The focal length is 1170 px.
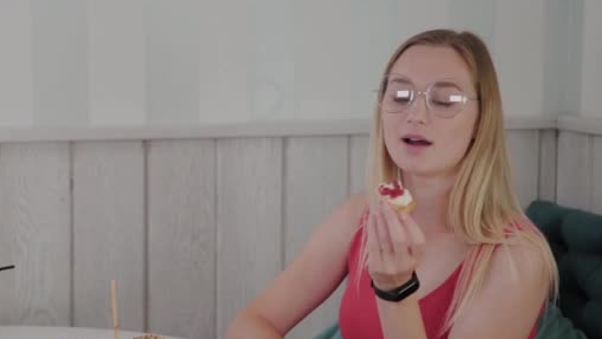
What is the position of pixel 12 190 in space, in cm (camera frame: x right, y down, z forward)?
(-69, 5, 280)

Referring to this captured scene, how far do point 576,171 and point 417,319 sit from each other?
1313mm

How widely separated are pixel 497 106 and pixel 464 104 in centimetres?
7

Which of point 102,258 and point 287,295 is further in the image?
point 102,258

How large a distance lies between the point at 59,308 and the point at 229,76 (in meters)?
0.71

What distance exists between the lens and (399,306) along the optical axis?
74.9 inches

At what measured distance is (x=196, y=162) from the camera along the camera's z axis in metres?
2.95

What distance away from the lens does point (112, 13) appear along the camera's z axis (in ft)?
9.29

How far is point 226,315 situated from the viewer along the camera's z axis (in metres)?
3.03

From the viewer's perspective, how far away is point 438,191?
7.39 feet

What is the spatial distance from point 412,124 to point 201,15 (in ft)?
3.04

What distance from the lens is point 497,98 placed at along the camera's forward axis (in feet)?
7.28

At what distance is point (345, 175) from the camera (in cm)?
307

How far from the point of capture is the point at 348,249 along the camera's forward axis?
8.02ft

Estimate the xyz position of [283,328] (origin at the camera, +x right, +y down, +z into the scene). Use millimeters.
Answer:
(-36, 333, 2443)

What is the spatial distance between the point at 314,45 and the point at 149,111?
459 mm

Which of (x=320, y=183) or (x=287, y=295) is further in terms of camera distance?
(x=320, y=183)

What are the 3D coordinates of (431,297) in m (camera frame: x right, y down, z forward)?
(0.24, 0.24, 2.17)

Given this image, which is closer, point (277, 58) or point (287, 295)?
point (287, 295)

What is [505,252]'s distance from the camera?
83.2 inches

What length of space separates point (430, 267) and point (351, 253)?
0.74 feet
